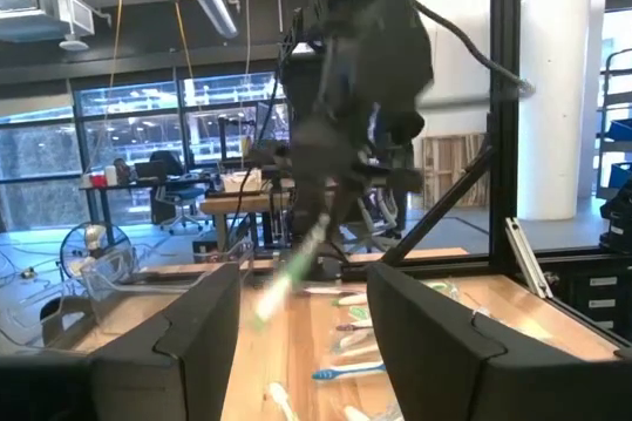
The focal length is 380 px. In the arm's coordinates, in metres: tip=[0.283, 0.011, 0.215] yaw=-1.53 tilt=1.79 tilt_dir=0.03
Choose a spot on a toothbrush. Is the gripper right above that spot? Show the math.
Toothbrush: at (358, 369)
Where the gripper would land: below the image
Gap right in the image: about 0.066 m
Gap up in the image: about 0.306 m
Image right, in the arm's axes = (cos(yaw), sin(yaw)) = (cos(-1.53), sin(-1.53)) = (0.041, -0.999)
Image up, in the arm's axes = (-sin(yaw), cos(yaw)) = (0.999, 0.041)
Move = gap right * image right + gap up * image up = 0.066 * (0.041, -0.999) + 0.306 * (0.999, 0.041) = (0.308, -0.053) m
Goal = tip + move = (0.283, 0.011) + (0.308, -0.053) = (0.591, -0.042) m
Length of the move = sqrt(0.308^2 + (-0.053)^2) = 0.313 m
Lined up (within 0.02 m)? 0.313 >= 0.02, so no
